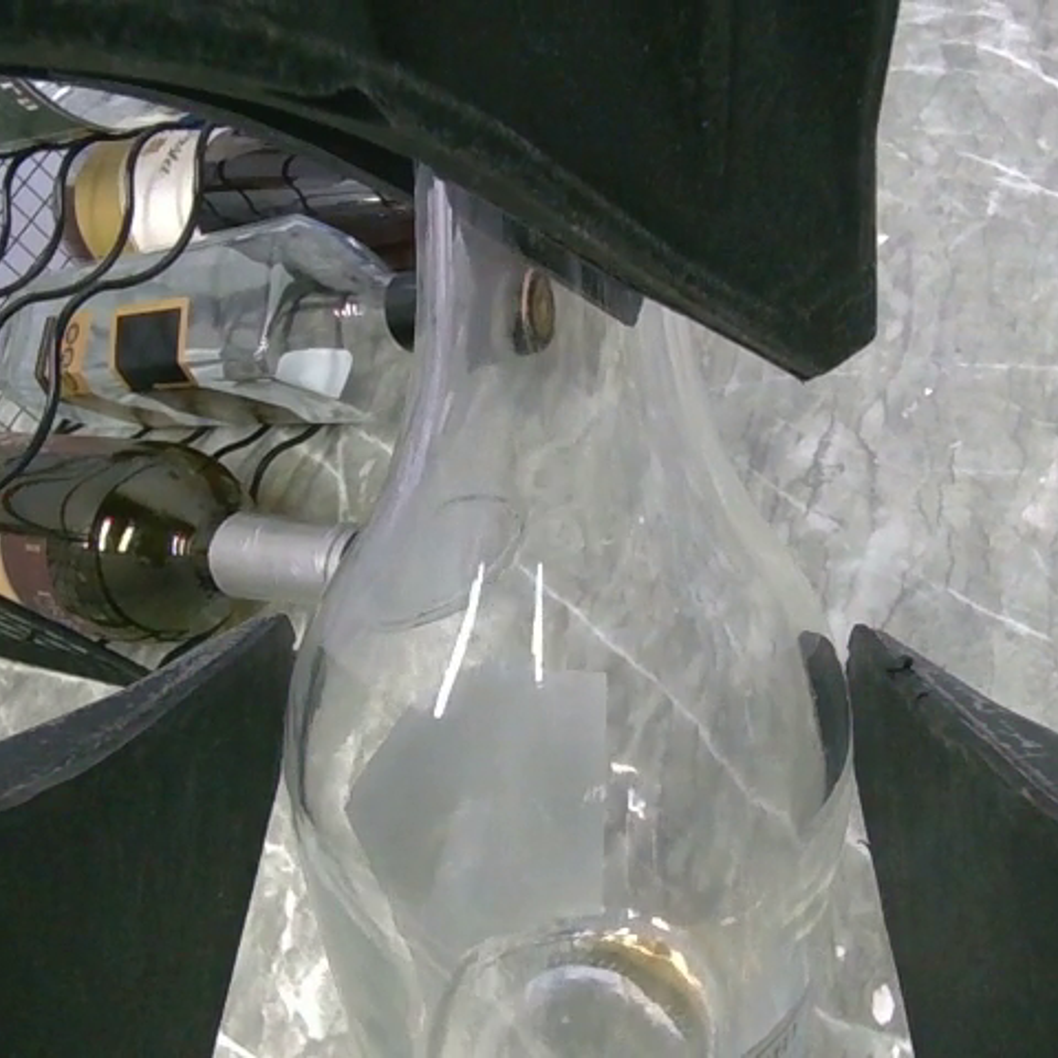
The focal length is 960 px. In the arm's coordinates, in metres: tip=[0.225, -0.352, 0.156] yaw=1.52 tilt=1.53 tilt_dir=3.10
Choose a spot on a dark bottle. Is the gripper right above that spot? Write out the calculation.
Dark bottle: at (120, 541)
Going straight down, the gripper lands at: (771, 894)
Offset right in the image: about -0.196 m
Offset up in the image: about 0.114 m
Image right, in the arm's axes = (cos(yaw), sin(yaw)) = (cos(1.52), sin(1.52)) = (0.051, 0.999)
Image up, in the arm's axes = (-sin(yaw), cos(yaw)) = (-0.999, 0.051)
Move = offset right * image right + offset up * image up = -0.196 * (0.051, 0.999) + 0.114 * (-0.999, 0.051) = (-0.124, -0.190) m
New position = tip + move = (0.225, -0.352) + (-0.124, -0.190) = (0.101, -0.542) m
Distance to move = sqrt((-0.124)^2 + (-0.190)^2) = 0.227 m
Lined up (within 0.02 m)? 0.227 >= 0.02, so no
